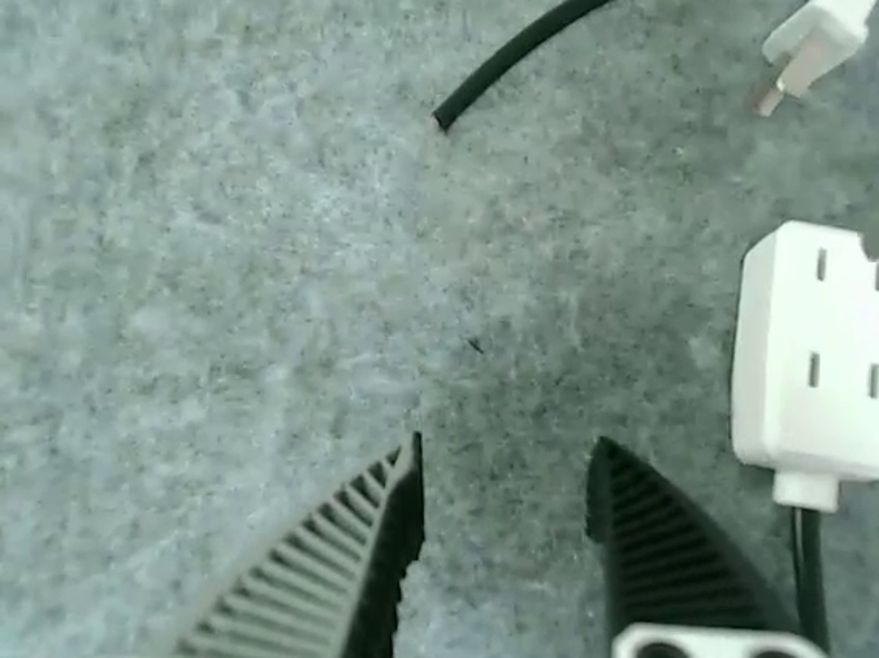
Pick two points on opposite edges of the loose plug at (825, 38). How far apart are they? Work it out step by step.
True size ~ 1.3 cm
Opposite edges: (796, 11), (846, 59)
Size in pixels = sqrt((846 - 796)**2 + (59 - 11)**2) = 69 px
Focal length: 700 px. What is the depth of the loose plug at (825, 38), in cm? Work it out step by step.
Depth = focal length * true size / size in pixels = 700 * 1.3 / 69 = 13.2 cm
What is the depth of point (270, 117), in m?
0.141
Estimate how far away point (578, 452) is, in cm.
13.7
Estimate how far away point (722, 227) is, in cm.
14.3
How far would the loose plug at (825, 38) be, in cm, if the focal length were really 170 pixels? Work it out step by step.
Depth = focal length * true size / size in pixels = 170 * 1.3 / 69 = 3.2 cm
